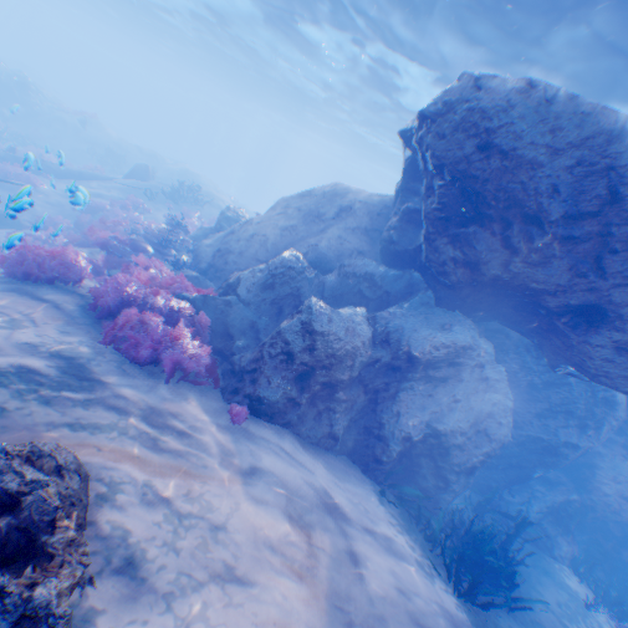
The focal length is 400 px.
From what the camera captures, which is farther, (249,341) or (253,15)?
(253,15)

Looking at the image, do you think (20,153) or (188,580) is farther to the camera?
(20,153)

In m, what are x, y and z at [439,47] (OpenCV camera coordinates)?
(4.93, -10.42, 16.40)

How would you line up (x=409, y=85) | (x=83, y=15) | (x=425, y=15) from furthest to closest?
1. (x=83, y=15)
2. (x=409, y=85)
3. (x=425, y=15)

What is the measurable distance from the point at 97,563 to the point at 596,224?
762cm

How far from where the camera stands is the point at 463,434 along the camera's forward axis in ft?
27.2

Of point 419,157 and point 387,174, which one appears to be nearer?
point 419,157

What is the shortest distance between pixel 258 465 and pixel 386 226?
6.75 metres

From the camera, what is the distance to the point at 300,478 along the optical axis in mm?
5953

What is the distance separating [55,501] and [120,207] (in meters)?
19.4

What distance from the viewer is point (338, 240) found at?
415 inches

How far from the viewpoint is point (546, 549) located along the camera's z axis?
10.6 meters

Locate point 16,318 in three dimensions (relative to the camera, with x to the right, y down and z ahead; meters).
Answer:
(-4.75, 0.10, 6.30)

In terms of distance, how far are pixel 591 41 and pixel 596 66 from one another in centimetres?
122

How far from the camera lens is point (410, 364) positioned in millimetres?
8224

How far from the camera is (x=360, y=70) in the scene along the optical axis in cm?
2313

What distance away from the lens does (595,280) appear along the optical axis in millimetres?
6465

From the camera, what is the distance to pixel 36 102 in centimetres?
3132

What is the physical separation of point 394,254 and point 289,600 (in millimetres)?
7588

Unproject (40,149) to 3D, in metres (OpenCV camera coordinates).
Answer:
(-17.65, -10.48, 26.10)

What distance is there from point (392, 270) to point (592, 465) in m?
8.62

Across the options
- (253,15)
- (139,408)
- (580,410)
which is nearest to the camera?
(139,408)

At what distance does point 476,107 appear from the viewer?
22.0 ft
